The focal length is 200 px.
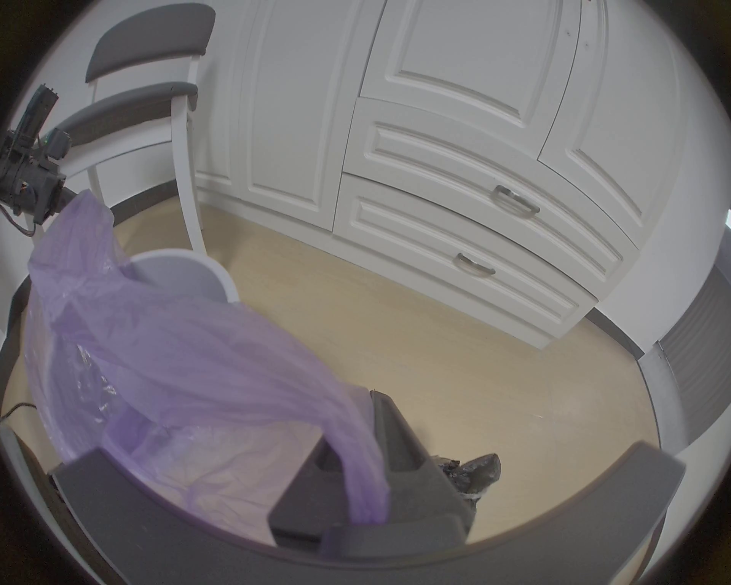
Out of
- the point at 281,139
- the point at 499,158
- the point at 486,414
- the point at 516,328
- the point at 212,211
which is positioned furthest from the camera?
the point at 212,211

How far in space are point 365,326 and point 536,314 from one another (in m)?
0.497

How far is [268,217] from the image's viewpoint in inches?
24.84

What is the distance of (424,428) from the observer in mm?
312

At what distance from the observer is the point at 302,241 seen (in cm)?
64.3

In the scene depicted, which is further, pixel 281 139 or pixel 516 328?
pixel 516 328

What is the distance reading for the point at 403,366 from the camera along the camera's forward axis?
1.321 feet

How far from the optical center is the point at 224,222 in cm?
64.4

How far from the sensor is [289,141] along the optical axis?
43.4 centimetres

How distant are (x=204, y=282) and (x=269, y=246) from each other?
18.19 inches

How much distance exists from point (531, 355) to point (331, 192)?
788 mm

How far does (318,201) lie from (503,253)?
50.7 centimetres

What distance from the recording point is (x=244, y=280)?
0.470 meters

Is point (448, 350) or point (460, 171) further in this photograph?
point (448, 350)

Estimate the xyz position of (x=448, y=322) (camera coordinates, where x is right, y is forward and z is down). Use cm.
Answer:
(23.6, 53.3, 8.2)

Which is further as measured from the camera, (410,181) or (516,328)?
(516,328)

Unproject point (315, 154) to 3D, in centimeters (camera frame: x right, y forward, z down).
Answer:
(-12.8, 43.7, -35.8)

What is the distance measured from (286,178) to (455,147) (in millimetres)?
459

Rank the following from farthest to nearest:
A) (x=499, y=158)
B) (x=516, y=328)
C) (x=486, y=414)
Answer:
(x=516, y=328) → (x=486, y=414) → (x=499, y=158)

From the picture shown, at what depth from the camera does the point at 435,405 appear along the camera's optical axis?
0.350 meters

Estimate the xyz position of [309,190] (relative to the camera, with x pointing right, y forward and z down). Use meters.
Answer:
(-0.157, 0.508, -0.290)

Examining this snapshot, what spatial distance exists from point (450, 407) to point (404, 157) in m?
0.537

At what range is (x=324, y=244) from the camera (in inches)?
24.22
